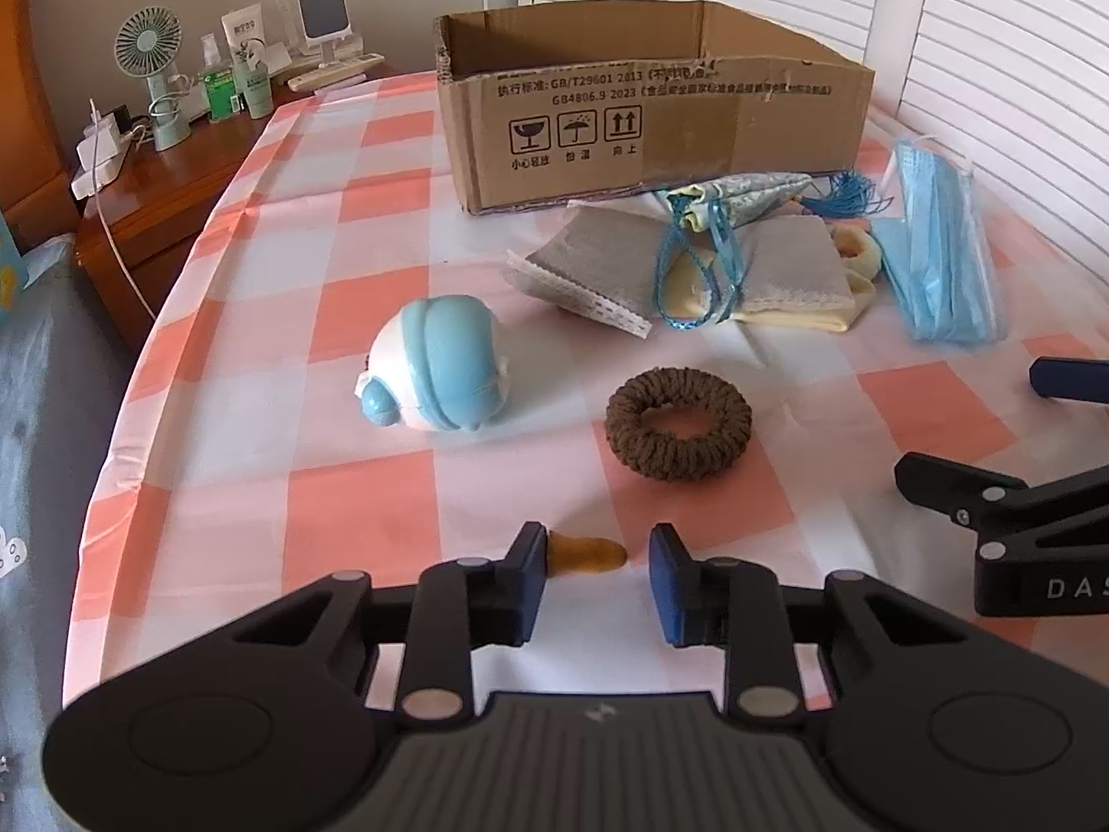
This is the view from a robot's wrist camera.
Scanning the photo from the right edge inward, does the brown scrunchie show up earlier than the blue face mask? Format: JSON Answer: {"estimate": "no"}
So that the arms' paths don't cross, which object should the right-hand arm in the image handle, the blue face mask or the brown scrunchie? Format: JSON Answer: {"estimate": "the blue face mask"}
